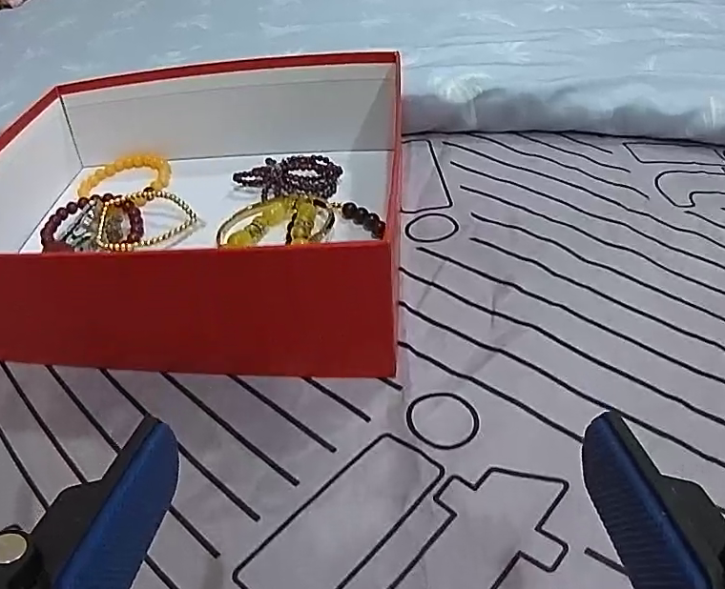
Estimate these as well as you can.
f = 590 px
1. Is the spot at pixel (466, 517) farther from the camera than the spot at pixel (560, 124), or is it the other way around?
spot at pixel (560, 124)
2. What's the range from the camera to the spot at pixel (132, 103)? (Unit: centimetres) Round it.
34
3. What's the distance from my viewpoint to the spot at pixel (302, 342)? (Unit: centimetres) Round it.
22
4. In terms of depth, which comes first from the camera: the spot at pixel (255, 355) or the spot at pixel (592, 262)?
spot at pixel (255, 355)
5. The spot at pixel (62, 280) is how far from the camera? (Unit: centimetres) Round it.
20
